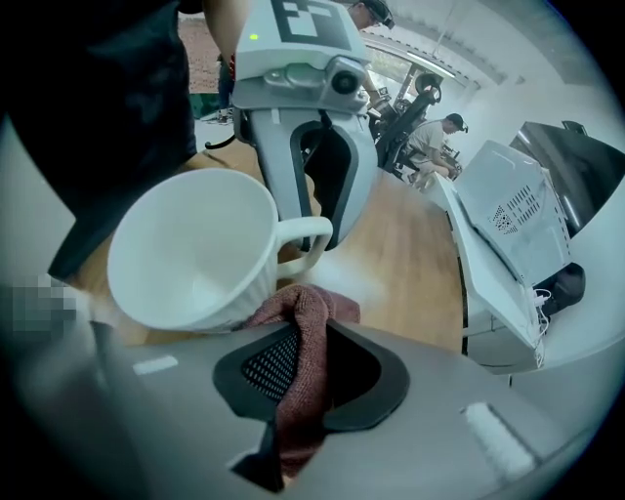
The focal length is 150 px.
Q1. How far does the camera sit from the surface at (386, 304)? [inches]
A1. 6.6 inches.

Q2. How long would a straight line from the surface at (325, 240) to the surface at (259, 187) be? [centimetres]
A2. 5.2 centimetres.

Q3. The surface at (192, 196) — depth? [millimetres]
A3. 80 millimetres.

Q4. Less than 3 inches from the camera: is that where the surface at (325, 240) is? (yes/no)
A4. No.

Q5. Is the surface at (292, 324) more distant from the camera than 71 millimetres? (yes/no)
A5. Yes.

